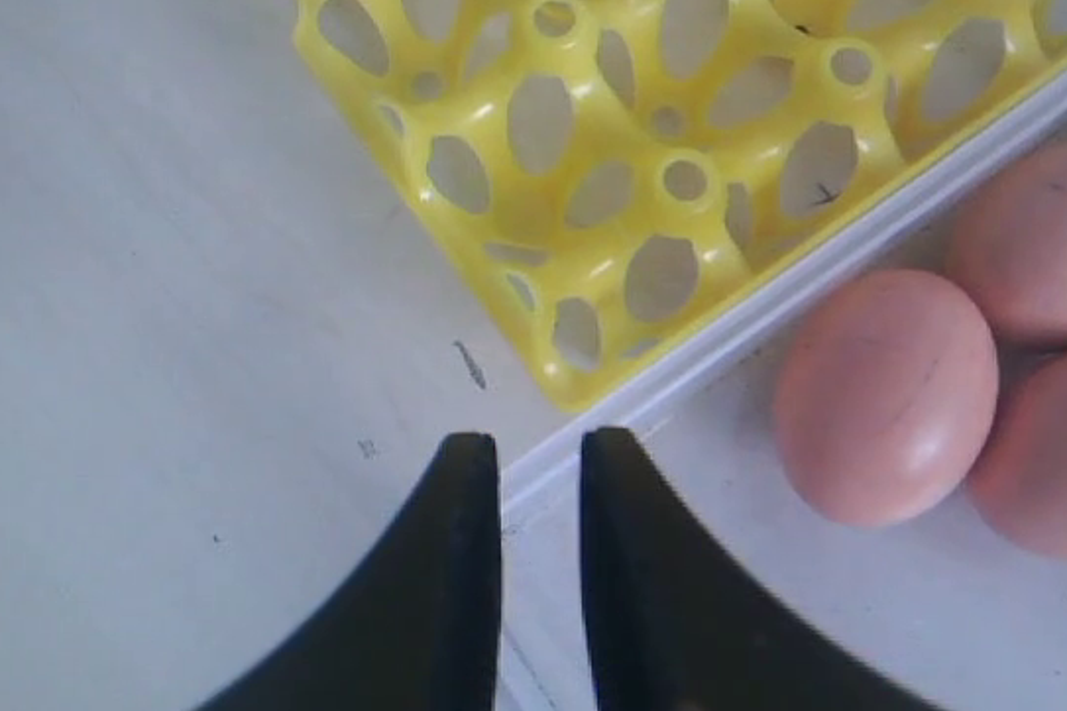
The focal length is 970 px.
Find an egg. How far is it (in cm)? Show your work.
Pixel: (883, 393)
Edge pixels: (886, 270), (886, 523)
Size in the image = 523 − 270 = 253 px
Real size ≈ 5.6 cm
Depth = focal length × real size / size in the image = 970 × 5.6 / 253 = 21.5 cm
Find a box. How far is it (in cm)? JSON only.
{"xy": [794, 287], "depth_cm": 23.9}
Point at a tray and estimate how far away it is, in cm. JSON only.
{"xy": [490, 55], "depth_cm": 25.6}
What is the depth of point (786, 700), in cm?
6.4
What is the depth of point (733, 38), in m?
0.252
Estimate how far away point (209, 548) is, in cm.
23.6
